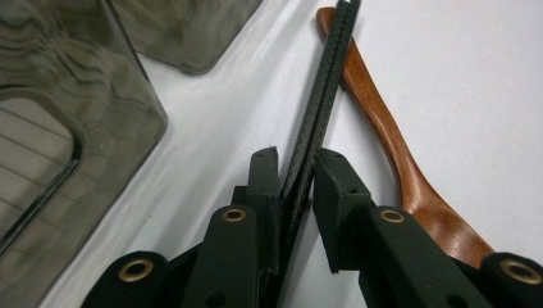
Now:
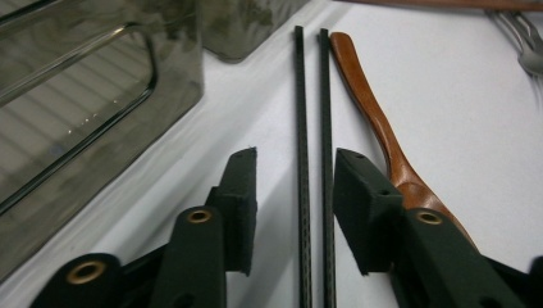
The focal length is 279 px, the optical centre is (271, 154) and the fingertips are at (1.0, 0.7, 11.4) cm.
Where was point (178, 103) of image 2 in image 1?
[135, 146]
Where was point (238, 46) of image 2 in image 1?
[203, 52]
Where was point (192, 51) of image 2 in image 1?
[129, 83]
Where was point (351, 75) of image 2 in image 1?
[346, 62]
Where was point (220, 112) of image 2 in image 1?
[192, 144]
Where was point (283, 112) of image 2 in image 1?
[270, 129]
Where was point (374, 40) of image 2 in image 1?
[370, 8]
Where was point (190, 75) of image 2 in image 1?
[144, 102]
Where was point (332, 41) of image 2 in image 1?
[320, 21]
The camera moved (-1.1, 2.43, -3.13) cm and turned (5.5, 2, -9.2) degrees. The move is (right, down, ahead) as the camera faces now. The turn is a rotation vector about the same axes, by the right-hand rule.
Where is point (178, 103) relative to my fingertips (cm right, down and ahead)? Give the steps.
In image 1: (135, 146)
Lens distortion: small
Corrected for the turn = (135, 146) rotated by (-5.5, -2, 9.2) degrees = (124, 150)
Disparity in x = 124 - 178 = -54 px
Pixels from centre = 124 - 271 = -147 px
Depth = (focal length * move right - pixels from centre * move ahead) / disparity = (279 * (-1.1) - (-147) * (-3.13)) / (-54) = (-306.9 - 460.11) / (-54) = -767.01 / (-54) = 14.2 cm
Right of the camera = (x - centre x) * depth / focal length = (178 - 271) * 14.2 / 279 = -4.7 cm
Down from the camera = (y - centre y) * depth / focal length = (103 - 154) * 14.2 / 279 = -2.6 cm
From the fingertips = (right, down, depth) - fingertips = (-4.7, -2.6, 14.2) - (1.0, 0.7, 11.4) = (-5.7, -3.3, 2.8) cm
If I closed now, would that point be between the fingertips? no
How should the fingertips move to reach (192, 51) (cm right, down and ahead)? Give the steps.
In image 1: (129, 83)
Lens distortion: small
Corrected for the turn = (129, 83) rotated by (-5.5, -2, 9.2) degrees = (131, 88)
Disparity in x = 131 - 192 = -61 px
Pixels from centre = 131 - 271 = -140 px
Depth = (focal length * move right - pixels from centre * move ahead) / disparity = (279 * (-1.1) - (-140) * (-3.13)) / (-61) = (-306.9 - 438.2) / (-61) = -745.1 / (-61) = 12.2 cm
Right of the camera = (x - centre x) * depth / focal length = (192 - 271) * 12.2 / 279 = -3.5 cm
Down from the camera = (y - centre y) * depth / focal length = (51 - 154) * 12.2 / 279 = -4.5 cm
From the fingertips = (right, down, depth) - fingertips = (-3.5, -4.5, 12.2) - (1.0, 0.7, 11.4) = (-4.5, -5.2, 0.8) cm
If I closed now, would that point be between the fingertips? no
